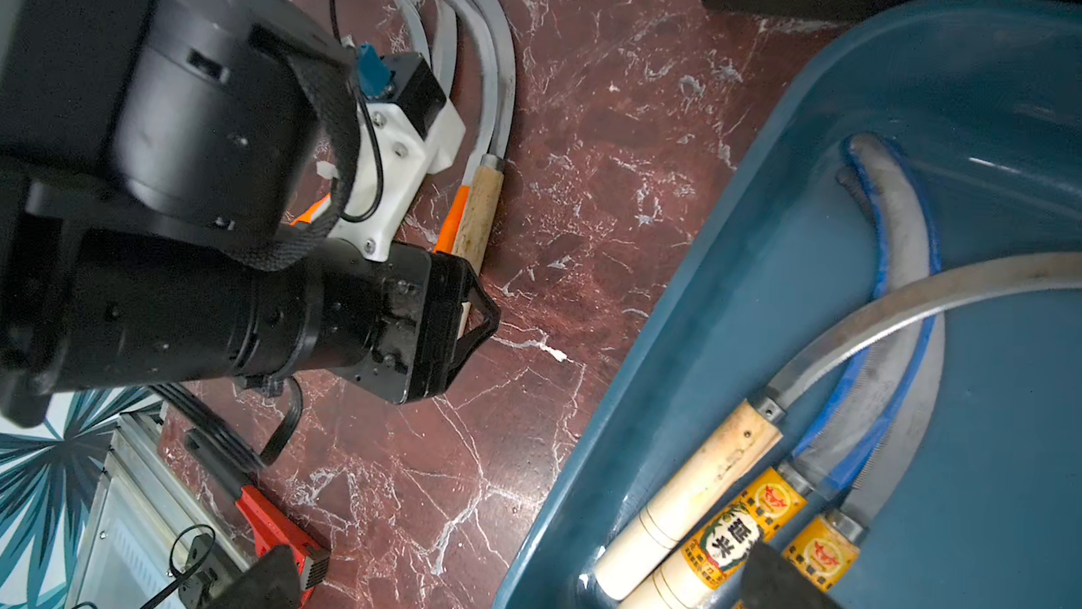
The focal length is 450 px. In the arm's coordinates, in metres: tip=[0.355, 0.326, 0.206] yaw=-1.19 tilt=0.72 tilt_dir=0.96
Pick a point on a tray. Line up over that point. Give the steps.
Tray: pixel (999, 581)
Going straight down, the gripper lands at: (654, 446)
Offset right in the image ≈ 0.144 m
Offset up in the image ≈ -0.044 m
Image right, in the arm's axes = (cos(yaw), sin(yaw)) = (cos(-1.19), sin(-1.19)) = (0.372, -0.928)
Image up, in the arm's axes = (-sin(yaw), cos(yaw)) = (0.928, 0.372)
Move = offset right × image right + offset up × image up = 0.144 × (0.372, -0.928) + (-0.044) × (0.928, 0.372) = (0.013, -0.150) m
New position = tip + move = (0.355, 0.326) + (0.013, -0.150) = (0.368, 0.176) m
Length of the move = √(0.013² + (-0.150)²) = 0.151 m
Lined up before moving (within 0.02 m)? 0.151 ≥ 0.02, so no
